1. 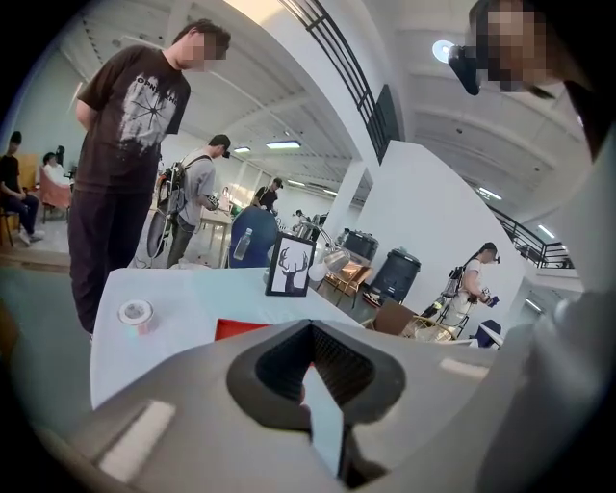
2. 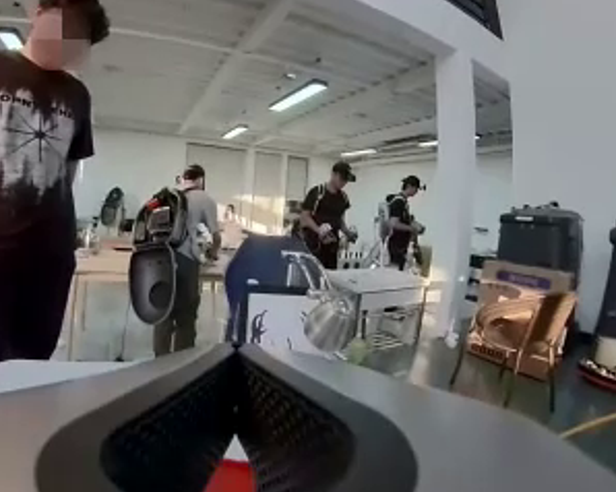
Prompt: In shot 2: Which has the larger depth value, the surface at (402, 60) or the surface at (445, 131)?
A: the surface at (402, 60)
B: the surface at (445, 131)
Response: A

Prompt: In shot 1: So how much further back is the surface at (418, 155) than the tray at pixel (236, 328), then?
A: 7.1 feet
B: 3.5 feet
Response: A

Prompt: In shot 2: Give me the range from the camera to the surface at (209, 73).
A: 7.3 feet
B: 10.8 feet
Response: B

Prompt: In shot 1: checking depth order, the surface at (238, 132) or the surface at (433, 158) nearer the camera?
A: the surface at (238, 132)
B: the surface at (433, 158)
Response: B

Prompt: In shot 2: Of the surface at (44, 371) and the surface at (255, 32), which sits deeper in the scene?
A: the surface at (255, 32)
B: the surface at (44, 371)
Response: A

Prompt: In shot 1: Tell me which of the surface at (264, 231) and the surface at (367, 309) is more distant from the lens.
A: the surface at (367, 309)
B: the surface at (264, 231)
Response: A

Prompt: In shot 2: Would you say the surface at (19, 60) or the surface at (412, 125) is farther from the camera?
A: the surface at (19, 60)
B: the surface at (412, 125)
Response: B

